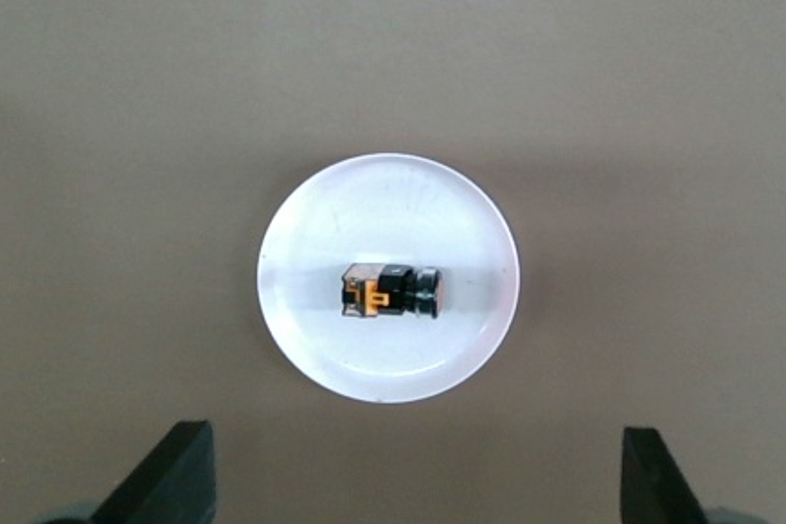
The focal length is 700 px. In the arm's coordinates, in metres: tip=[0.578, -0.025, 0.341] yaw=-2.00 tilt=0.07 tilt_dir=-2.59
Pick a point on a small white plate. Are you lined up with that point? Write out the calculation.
Small white plate: at (403, 209)
Going straight down, the gripper lands at: (422, 200)
Error right in the picture ≈ -0.014 m
Error up in the picture ≈ -0.006 m
Picture right, in the arm's axes = (cos(yaw), sin(yaw)) = (cos(-2.00), sin(-2.00)) = (-0.416, -0.909)
Picture up, in the arm's axes = (-sin(yaw), cos(yaw)) = (0.909, -0.416)
Move = error right * picture right + error up * picture up = -0.014 * (-0.416, -0.909) + (-0.006) * (0.909, -0.416) = (0.000, 0.015) m
Goal = tip + move = (0.578, -0.025) + (0.000, 0.015) = (0.578, -0.010) m
Length of the move = sqrt(0.000^2 + 0.015^2) = 0.015 m
Lined up (within 0.02 m)? 0.015 < 0.02, so yes
